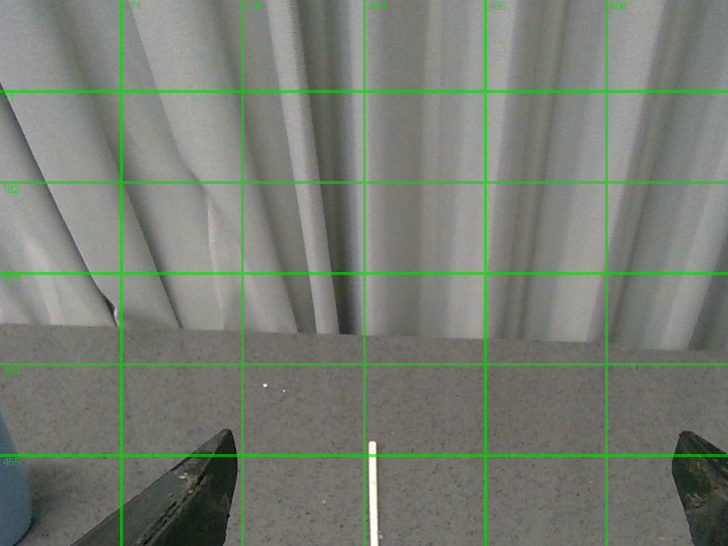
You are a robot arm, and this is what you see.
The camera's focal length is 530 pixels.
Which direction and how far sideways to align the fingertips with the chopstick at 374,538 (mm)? left 29
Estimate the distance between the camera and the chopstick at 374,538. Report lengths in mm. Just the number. 411
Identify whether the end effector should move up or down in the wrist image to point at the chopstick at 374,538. down
